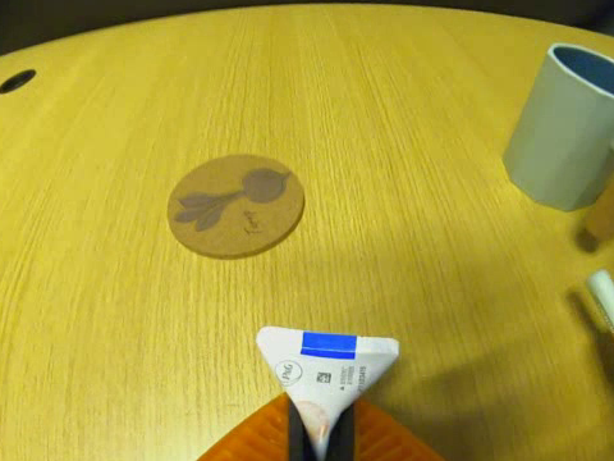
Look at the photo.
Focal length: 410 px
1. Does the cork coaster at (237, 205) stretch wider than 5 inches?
No.
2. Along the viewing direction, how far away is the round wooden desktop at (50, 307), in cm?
About 17.4 centimeters.
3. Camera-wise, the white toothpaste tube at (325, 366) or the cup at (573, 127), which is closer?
The white toothpaste tube.
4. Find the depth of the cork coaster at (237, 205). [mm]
About 213 millimeters.
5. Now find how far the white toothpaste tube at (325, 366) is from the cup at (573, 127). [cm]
About 17.3 centimeters.
